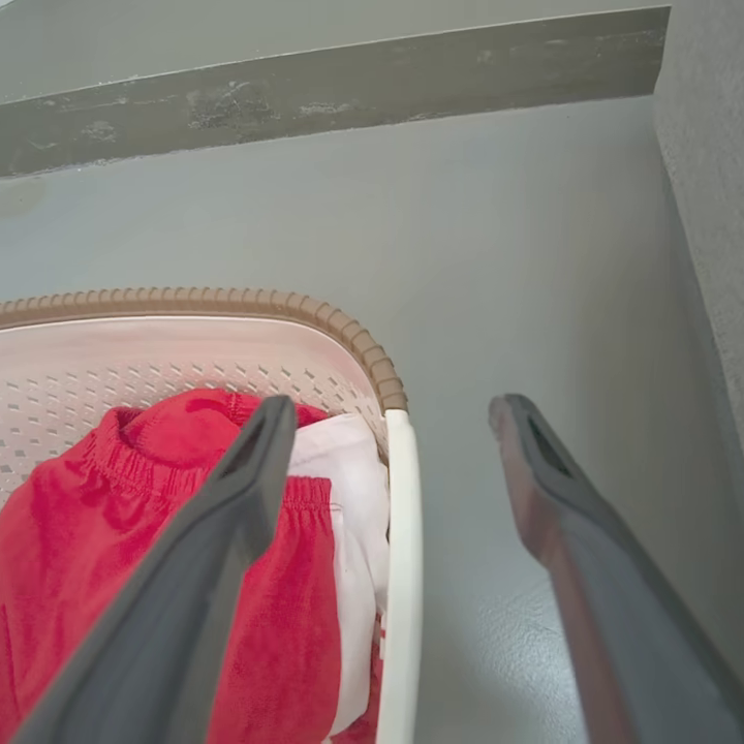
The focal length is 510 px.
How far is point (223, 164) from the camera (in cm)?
47.0
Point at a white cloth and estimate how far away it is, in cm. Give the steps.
Pixel: (333, 453)
Opposite edges: (329, 419), (370, 671)
Span in the image = sqrt((370 - 329)^2 + (671 - 419)^2) = 255 px
True span ≈ 10.7 cm
Depth = focal length * true span / span in the image = 510 * 10.7 / 255 = 21.4 cm
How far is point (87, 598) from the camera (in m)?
0.22
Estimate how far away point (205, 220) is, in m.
0.44
